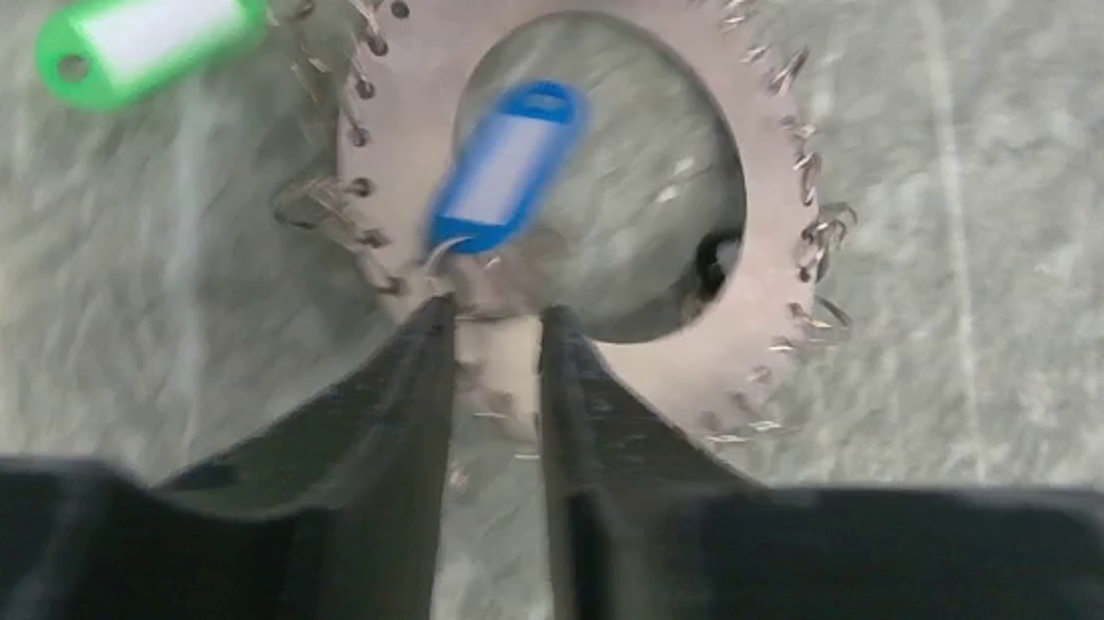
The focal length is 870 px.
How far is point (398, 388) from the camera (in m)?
0.103
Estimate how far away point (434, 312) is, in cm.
13.9
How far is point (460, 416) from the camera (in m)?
0.224
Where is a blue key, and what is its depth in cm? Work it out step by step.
Position in the image: (520, 145)
Edges: (459, 251), (556, 82)
Apparent span = sqrt((556 - 459)**2 + (251 - 82)**2) = 195 px
Actual span ~ 5.0 cm
Distance from the camera = focal length * actual span / apparent span = 870 * 5.0 / 195 = 22.3 cm
